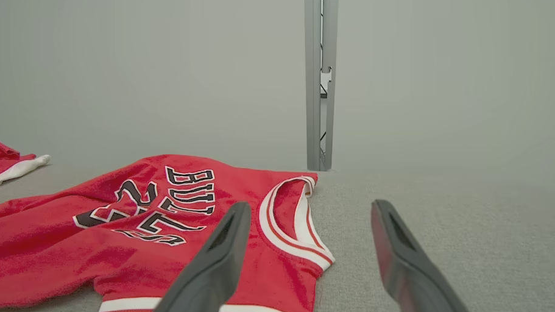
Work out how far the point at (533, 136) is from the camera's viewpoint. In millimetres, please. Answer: About 640 mm
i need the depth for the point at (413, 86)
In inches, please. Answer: About 26.0 in
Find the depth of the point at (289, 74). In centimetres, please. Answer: About 70.5 cm
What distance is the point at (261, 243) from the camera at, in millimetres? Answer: About 301 mm
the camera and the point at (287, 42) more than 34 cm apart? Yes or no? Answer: Yes
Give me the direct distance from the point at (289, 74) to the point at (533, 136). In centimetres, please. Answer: About 59.6 cm
